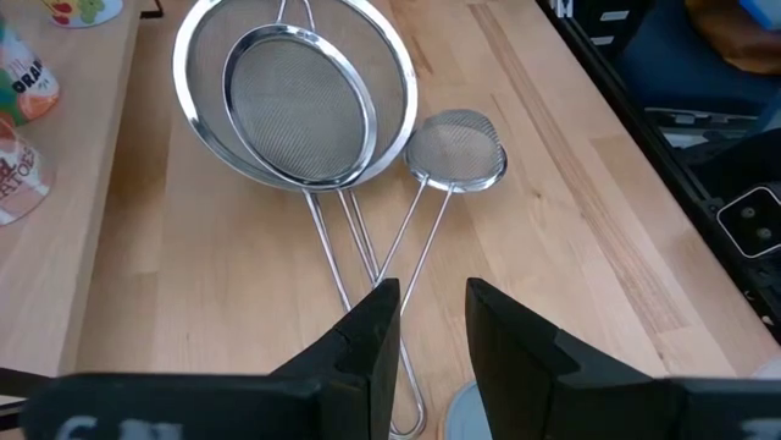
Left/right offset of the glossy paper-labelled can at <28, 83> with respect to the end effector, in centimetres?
26.1cm left, roughly.
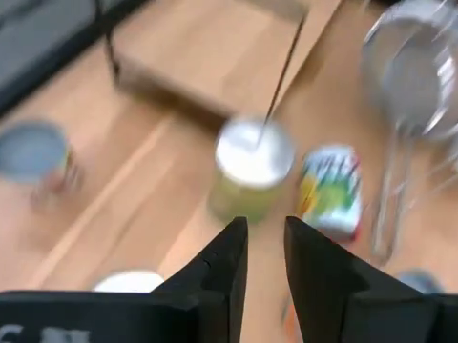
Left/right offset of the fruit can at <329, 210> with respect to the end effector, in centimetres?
7.5cm right, roughly.
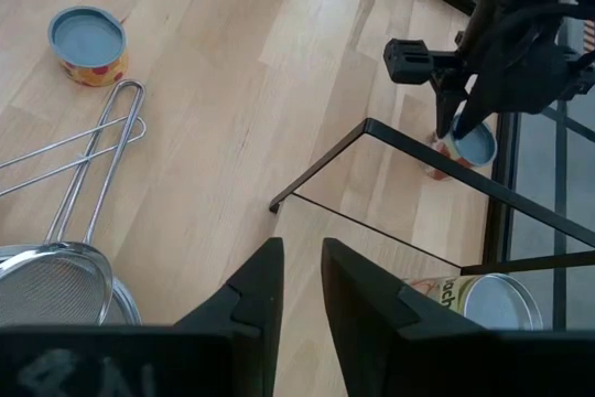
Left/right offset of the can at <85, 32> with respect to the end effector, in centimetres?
18.1cm left, roughly.
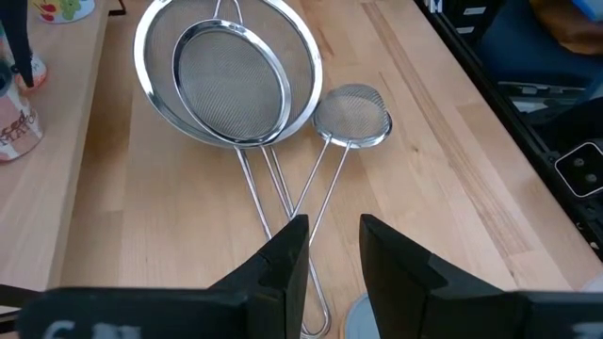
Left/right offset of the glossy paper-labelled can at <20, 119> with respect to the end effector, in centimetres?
22.9cm left, roughly.
